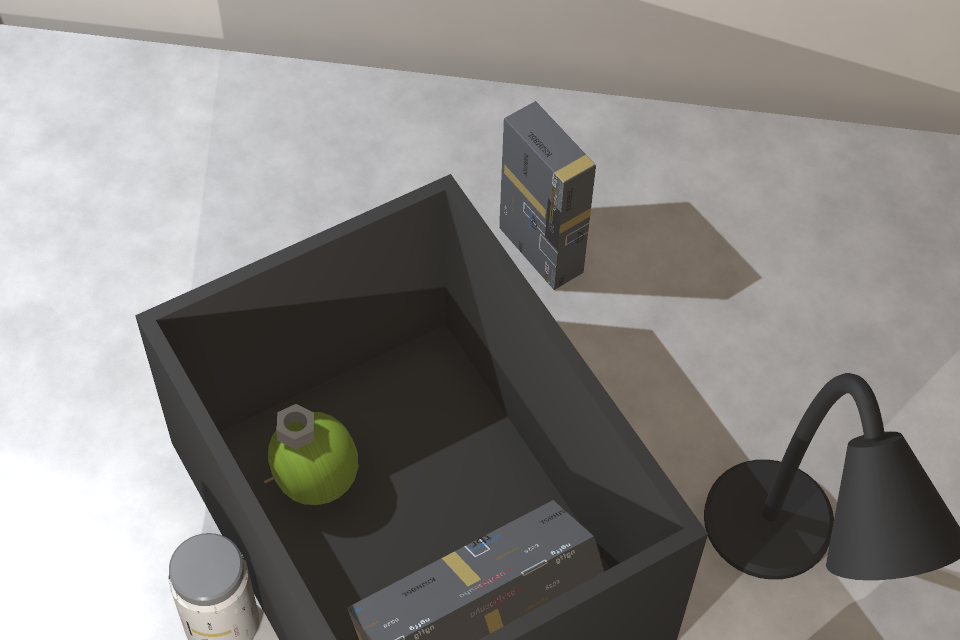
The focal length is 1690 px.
Query: What's the camera's distance to the jar at (213,589)?
Options: 2.29 meters | 1.37 meters
Result: 1.37 meters
Query: If you measured straight from the nut at (291,417) to the box at (545,194) with a ruler, what would you get?
Options: 0.32 meters | 0.15 meters
Result: 0.32 meters
Query: Give the depth of the box at (545,194) relative to the camera.
Options: 4.53 meters | 1.58 meters | 0.93 meters | 2.67 meters
Result: 1.58 meters
Query: In this picture, how far from the camera is the nut at (291,417)?
Options: 0.80 meters | 1.49 meters
Result: 1.49 meters
Query: Give me the depth of the surface at (358,178).
Options: 1.75 meters | 0.99 meters | 3.11 meters | 0.56 meters
Result: 1.75 meters
Query: Please tell me the depth of the surface at (449,533) as seen from the camera.
Options: 3.18 meters | 1.53 meters
Result: 1.53 meters
